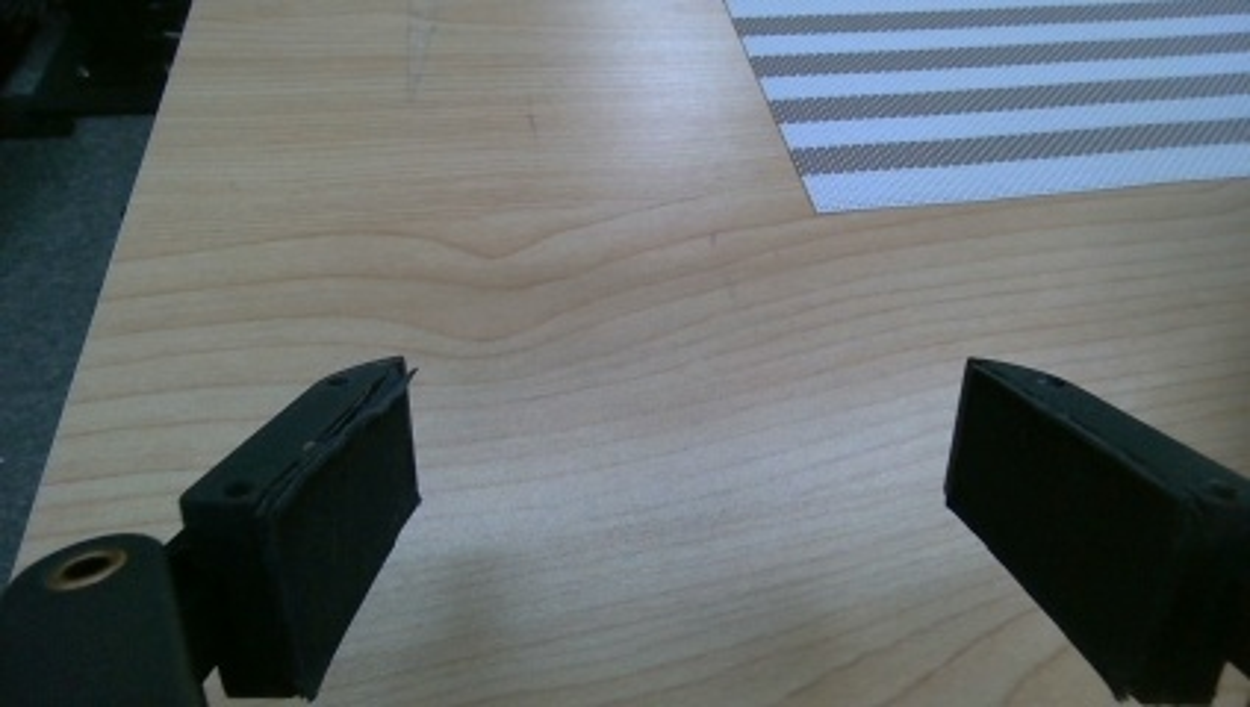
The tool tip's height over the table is 27 millimetres.
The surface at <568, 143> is 0 millimetres above the table.
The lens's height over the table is 127 millimetres.
